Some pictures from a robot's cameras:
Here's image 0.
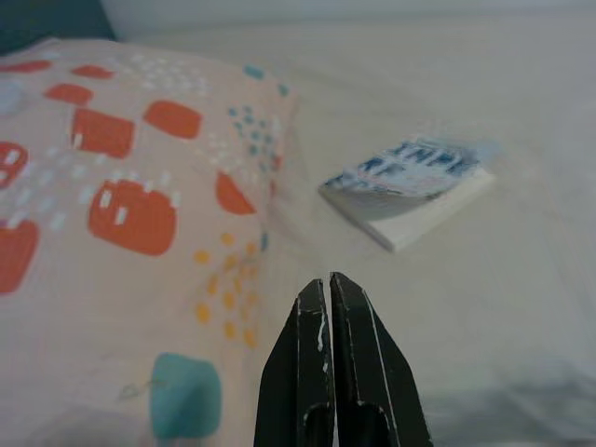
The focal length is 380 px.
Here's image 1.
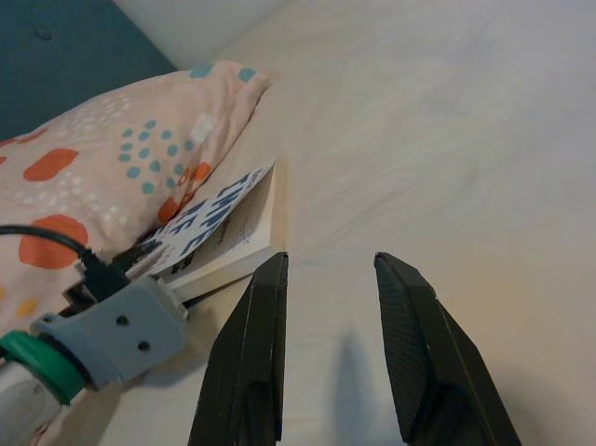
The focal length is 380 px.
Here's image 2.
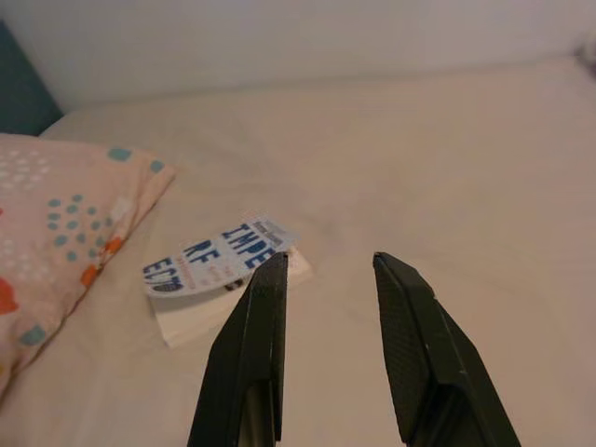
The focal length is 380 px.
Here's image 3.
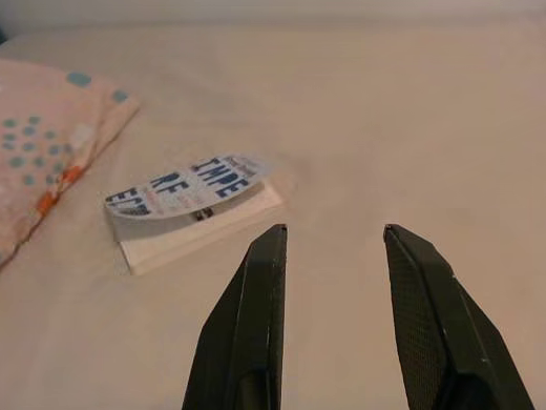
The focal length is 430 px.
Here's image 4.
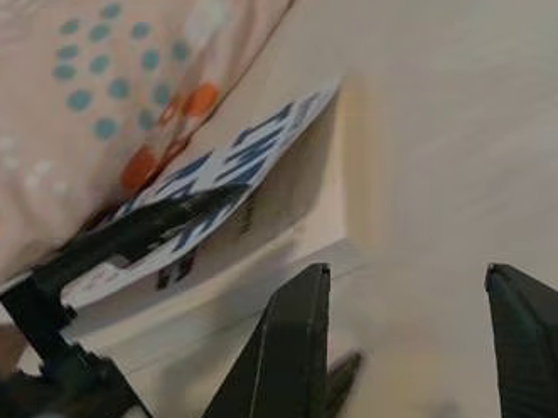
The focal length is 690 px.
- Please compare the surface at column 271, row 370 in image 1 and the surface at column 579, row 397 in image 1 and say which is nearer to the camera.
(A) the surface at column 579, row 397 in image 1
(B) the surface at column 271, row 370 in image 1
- B
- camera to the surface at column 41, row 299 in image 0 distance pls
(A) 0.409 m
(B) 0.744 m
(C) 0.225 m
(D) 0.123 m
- C
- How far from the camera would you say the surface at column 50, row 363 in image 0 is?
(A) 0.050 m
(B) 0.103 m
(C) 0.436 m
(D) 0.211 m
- D
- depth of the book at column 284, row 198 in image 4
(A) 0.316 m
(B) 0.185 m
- A
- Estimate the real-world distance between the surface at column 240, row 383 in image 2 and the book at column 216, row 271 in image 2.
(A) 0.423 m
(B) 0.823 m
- A
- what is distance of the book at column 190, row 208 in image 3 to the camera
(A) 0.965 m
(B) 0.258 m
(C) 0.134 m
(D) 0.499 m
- D
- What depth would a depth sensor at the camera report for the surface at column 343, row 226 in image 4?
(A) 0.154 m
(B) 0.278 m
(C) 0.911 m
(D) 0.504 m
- B
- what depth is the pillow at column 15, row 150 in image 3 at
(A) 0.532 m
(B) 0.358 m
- A
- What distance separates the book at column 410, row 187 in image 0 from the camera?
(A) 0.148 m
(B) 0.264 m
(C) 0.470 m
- C
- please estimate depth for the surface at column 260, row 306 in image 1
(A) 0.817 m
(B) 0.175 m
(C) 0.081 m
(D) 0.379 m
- C
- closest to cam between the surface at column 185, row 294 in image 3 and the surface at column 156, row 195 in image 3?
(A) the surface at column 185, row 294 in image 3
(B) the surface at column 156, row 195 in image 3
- A
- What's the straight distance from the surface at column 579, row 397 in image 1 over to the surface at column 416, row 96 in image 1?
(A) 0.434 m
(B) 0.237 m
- B
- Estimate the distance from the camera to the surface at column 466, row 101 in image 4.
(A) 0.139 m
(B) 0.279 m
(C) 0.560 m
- B
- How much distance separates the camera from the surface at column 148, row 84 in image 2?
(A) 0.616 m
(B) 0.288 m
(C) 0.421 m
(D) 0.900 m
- D
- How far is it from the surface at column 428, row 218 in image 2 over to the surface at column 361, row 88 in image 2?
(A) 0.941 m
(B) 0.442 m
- B
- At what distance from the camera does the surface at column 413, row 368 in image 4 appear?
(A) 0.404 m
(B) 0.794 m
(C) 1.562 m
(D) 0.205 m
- D
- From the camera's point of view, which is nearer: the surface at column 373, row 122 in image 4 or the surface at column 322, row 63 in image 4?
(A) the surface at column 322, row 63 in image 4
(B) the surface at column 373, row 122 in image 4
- B
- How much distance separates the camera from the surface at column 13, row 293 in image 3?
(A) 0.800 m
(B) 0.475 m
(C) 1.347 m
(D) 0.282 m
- B
